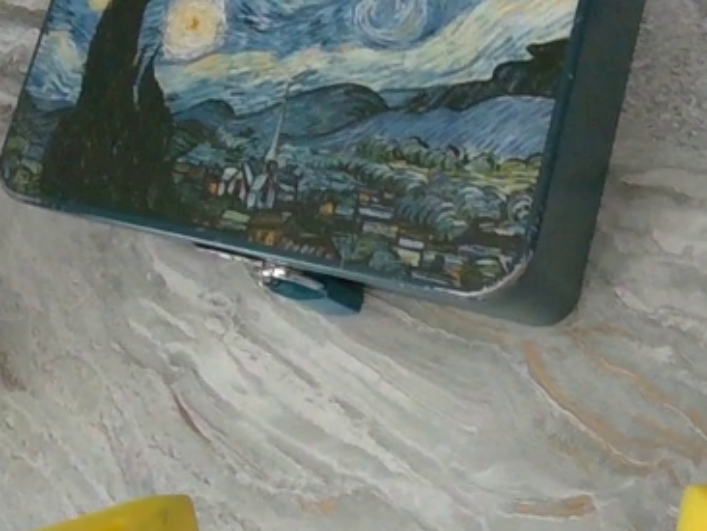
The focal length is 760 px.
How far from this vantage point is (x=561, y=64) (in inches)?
6.63

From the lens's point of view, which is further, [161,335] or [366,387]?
[161,335]

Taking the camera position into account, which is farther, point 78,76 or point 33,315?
point 33,315

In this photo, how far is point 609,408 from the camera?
0.724 feet

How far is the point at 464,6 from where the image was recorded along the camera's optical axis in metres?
0.182

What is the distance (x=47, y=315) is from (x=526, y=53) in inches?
9.37

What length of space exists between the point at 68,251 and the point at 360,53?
0.616 feet

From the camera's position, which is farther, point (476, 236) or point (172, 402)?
point (172, 402)

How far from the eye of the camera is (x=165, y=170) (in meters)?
0.215

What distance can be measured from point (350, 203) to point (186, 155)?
5.4 centimetres

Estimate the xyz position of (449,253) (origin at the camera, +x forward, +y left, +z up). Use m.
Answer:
(0.173, -0.022, 0.003)

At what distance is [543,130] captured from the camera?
0.168 meters

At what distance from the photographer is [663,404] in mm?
214

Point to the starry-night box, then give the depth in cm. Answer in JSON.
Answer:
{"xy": [333, 49], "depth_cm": 19.8}

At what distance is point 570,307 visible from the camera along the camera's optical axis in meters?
0.229

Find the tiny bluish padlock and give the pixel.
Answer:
(302, 284)

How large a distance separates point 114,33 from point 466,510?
18.2 cm

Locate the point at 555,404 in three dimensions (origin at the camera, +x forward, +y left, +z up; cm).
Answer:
(22.8, -6.2, -4.3)

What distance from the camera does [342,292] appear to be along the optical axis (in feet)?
0.818
